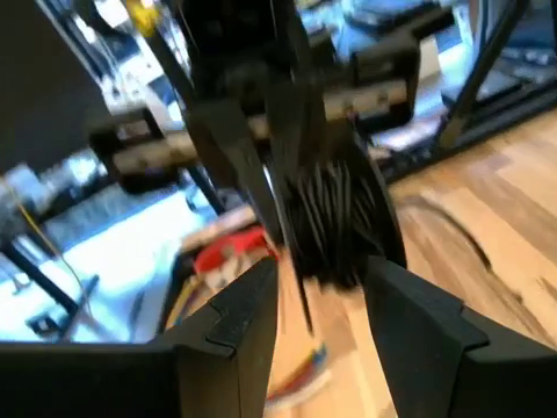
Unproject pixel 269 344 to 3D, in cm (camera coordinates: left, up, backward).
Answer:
(0.2, -3.2, -9.0)

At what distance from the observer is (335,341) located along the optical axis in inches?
16.95

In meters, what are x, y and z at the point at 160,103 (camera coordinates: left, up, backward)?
(0.651, 0.581, -2.076)

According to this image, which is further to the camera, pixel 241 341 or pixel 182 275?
pixel 182 275

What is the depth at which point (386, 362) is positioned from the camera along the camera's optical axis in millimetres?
85

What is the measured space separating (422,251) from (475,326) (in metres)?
0.443

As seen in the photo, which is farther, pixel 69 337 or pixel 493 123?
pixel 69 337

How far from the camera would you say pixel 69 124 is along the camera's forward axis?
309.3cm

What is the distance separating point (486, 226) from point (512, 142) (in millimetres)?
189

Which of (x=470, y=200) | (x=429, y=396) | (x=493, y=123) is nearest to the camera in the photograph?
(x=429, y=396)

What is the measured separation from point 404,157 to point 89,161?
2.186m

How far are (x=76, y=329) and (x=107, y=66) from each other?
206.3 cm

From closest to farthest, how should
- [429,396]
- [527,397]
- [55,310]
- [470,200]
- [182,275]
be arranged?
[527,397] → [429,396] → [470,200] → [182,275] → [55,310]

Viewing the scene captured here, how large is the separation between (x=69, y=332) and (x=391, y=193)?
2.694m

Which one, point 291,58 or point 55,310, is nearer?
point 291,58

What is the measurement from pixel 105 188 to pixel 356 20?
1.508 meters

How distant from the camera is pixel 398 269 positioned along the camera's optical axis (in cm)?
9.1

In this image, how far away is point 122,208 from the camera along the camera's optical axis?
347.9cm

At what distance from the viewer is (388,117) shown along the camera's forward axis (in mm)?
233

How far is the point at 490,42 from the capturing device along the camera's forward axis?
53.6 centimetres

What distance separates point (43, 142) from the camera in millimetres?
3106

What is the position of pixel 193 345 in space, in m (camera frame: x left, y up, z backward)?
(0.013, -0.021, -0.059)

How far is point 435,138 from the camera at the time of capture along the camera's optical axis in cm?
61.0
